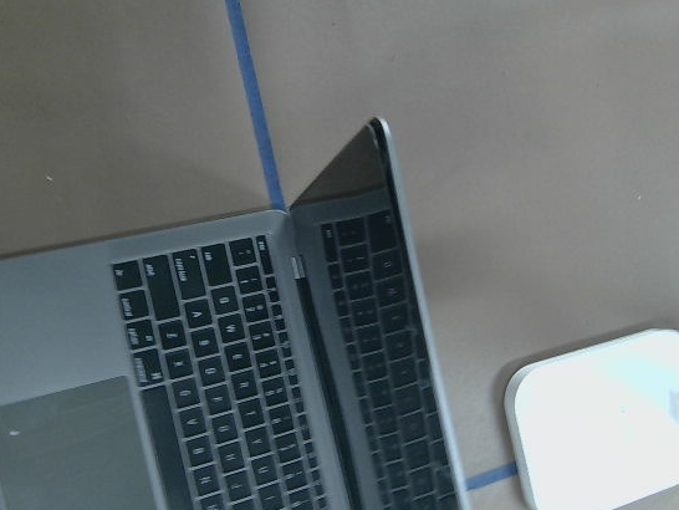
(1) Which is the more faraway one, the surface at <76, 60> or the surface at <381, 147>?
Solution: surface at <76, 60>
